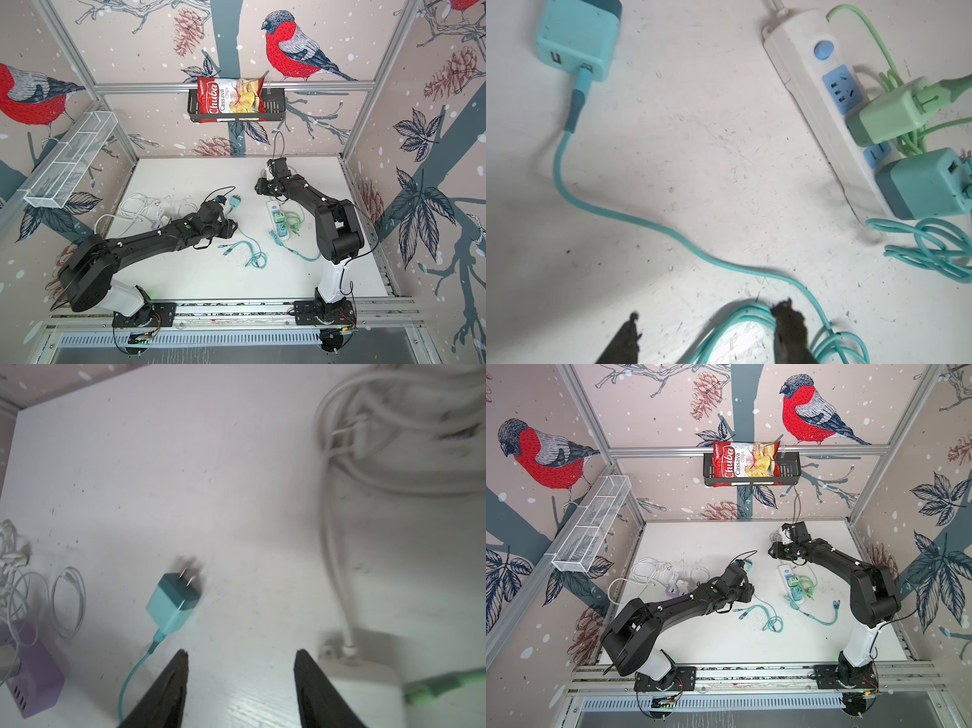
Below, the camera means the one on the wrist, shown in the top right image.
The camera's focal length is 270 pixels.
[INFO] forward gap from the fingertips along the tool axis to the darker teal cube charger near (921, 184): 10.8 cm
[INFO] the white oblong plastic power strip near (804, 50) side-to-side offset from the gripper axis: 8.4 cm right
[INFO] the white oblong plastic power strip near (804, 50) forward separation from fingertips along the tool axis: 17.7 cm
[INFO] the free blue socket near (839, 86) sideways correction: 11.6 cm right
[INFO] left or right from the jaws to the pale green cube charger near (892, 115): Right
